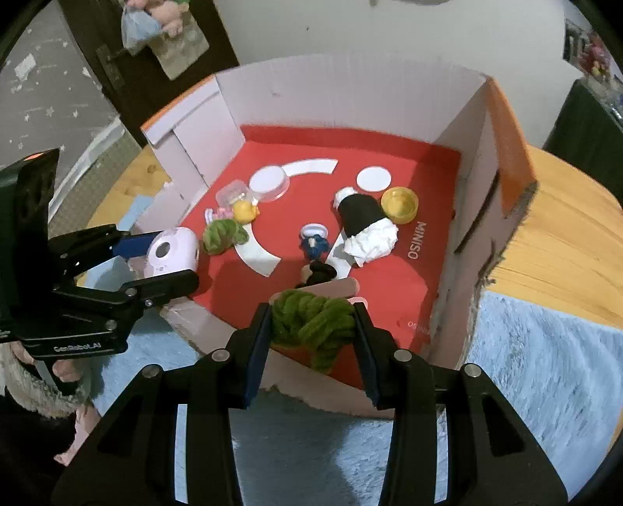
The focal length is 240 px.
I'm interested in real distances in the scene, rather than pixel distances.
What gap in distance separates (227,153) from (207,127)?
47mm

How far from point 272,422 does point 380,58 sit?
0.926 feet

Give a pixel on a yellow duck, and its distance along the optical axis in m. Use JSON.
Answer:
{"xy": [243, 210], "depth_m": 0.208}

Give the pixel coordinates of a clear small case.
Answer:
[232, 195]

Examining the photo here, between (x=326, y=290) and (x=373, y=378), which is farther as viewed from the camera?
(x=326, y=290)

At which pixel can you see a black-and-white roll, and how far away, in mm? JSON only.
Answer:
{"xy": [362, 224], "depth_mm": 168}

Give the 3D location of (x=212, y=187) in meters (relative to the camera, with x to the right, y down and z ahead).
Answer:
(-0.117, -0.074, 0.266)

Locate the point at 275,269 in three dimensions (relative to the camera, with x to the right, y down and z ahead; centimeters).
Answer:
(-2.6, 1.6, 18.7)

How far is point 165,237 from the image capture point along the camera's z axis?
0.519ft

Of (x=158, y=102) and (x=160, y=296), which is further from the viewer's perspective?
(x=158, y=102)

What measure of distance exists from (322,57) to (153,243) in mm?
210

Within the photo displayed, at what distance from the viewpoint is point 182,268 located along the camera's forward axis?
147mm

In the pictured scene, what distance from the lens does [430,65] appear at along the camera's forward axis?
0.123 meters

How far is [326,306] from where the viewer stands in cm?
10.7

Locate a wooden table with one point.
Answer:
(565,234)

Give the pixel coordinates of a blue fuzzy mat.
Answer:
[545, 370]

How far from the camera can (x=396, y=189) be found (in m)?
0.184

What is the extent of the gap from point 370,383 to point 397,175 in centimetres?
18.7

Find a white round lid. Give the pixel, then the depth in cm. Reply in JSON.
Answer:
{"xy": [267, 181], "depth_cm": 22.5}

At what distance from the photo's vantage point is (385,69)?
0.480ft

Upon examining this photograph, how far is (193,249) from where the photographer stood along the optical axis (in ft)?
0.518

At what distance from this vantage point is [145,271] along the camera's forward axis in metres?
0.146

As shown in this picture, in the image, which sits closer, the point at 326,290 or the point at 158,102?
the point at 326,290
